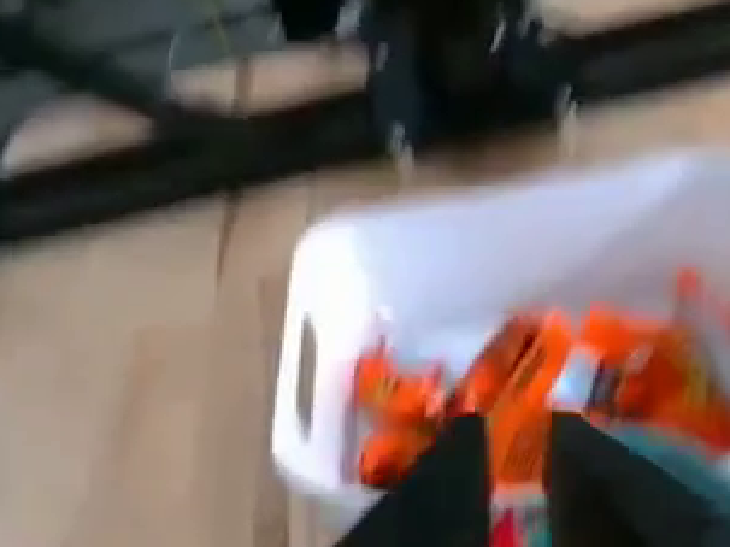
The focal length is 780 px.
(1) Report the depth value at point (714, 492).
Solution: About 22.2 centimeters.
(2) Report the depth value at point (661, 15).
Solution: About 53.2 centimeters.
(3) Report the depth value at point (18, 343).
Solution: About 47.6 centimeters.
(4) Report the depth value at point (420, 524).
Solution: About 7.0 centimeters.
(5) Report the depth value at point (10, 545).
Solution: About 37.1 centimeters.
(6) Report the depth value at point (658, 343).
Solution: About 30.7 centimeters.
